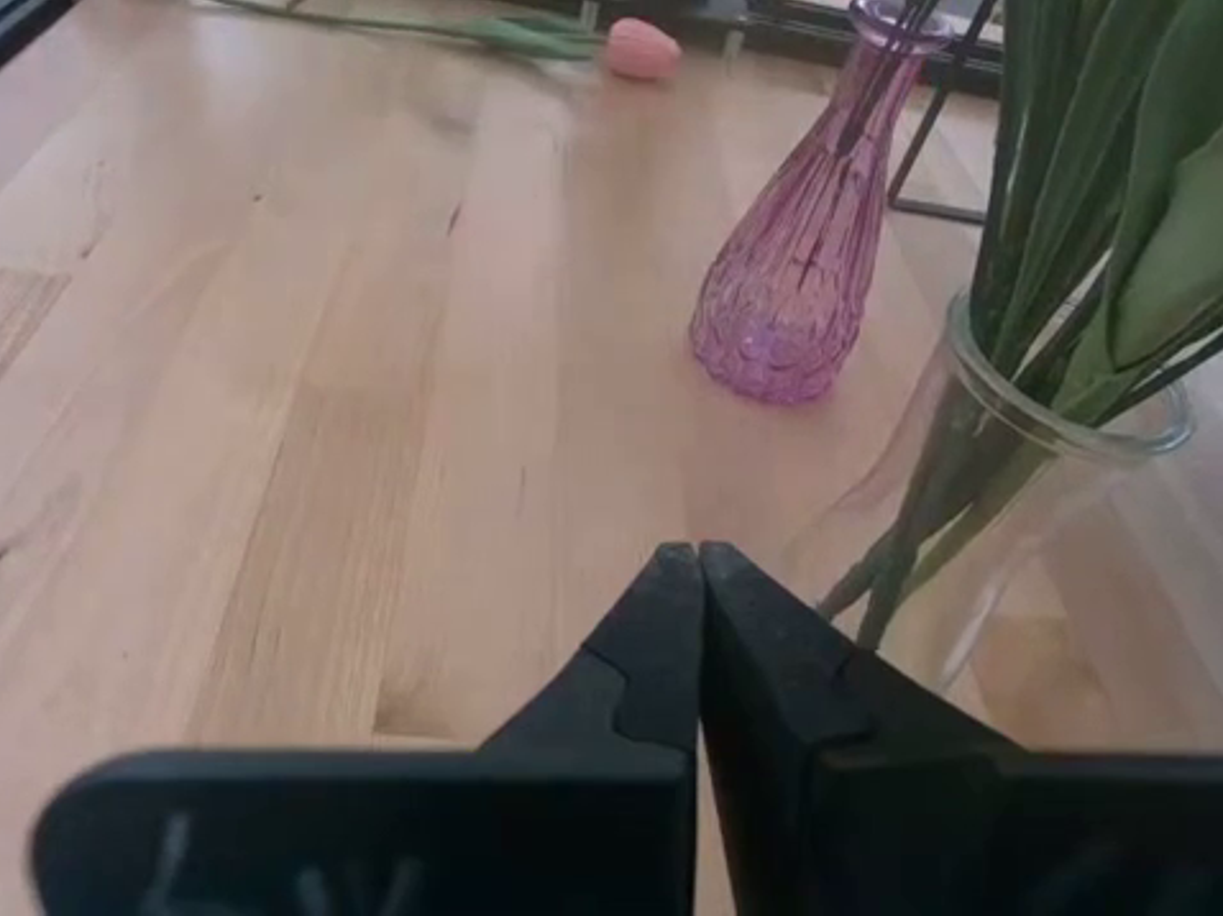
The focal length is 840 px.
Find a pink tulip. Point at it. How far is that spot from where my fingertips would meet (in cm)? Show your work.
Where the fingertips would meet: at (702, 596), depth ~ 10.9 cm
Pink tulip: at (646, 55), depth ~ 51.8 cm
Forward = object depth - fingertip depth = 51.8 - 10.9 = 40.9 cm
Right of the fingertips ~ 0.5 cm
Down from the fingertips ~ -26.7 cm
Distance = sqrt(forward**2 + right**2 + down**2) = sqrt(40.9**2 + 0.5**2 + (-26.7)**2) = 48.8 cm
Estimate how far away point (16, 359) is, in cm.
28.1
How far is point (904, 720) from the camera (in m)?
0.063
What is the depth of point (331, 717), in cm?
22.1
